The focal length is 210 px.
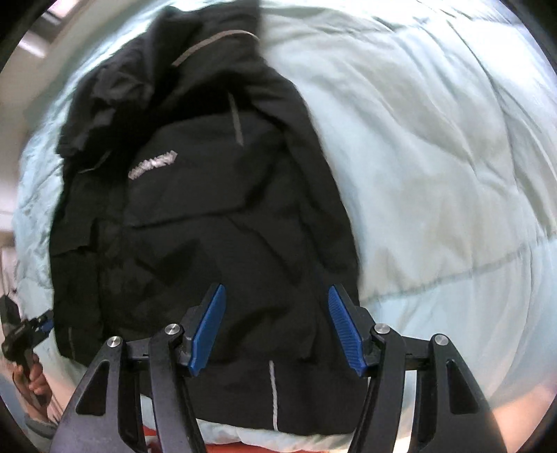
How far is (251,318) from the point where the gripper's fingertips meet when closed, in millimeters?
76

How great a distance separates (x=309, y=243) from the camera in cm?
18.8

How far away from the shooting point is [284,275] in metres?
0.188

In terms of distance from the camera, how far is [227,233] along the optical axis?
204 mm

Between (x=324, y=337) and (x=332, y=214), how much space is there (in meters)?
0.111

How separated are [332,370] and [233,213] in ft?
0.589

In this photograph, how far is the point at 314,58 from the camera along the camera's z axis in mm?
201

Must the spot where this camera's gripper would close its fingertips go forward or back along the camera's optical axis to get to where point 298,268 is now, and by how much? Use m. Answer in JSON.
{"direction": "forward", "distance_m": 0.057}

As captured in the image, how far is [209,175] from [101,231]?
206 millimetres

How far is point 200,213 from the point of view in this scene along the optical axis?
0.689 feet

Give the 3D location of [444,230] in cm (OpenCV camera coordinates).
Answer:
(17.2, -0.2, 17.0)

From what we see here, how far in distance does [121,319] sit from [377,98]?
447mm

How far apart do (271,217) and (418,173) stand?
0.161 m

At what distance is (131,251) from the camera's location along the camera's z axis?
0.233m

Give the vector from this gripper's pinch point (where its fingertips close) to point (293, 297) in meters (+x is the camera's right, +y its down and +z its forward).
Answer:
(0.014, 0.020, 0.053)

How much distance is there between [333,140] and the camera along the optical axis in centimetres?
19.7

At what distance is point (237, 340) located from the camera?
18.5 cm

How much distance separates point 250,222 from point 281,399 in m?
0.179

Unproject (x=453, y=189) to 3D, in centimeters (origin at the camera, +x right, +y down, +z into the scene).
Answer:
(19.1, -4.6, 16.9)

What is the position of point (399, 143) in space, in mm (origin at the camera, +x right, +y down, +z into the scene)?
(131, -95, 186)

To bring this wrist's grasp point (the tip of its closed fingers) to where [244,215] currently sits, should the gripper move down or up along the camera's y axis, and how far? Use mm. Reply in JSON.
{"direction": "up", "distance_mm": 53}

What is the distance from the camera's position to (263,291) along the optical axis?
18.9cm
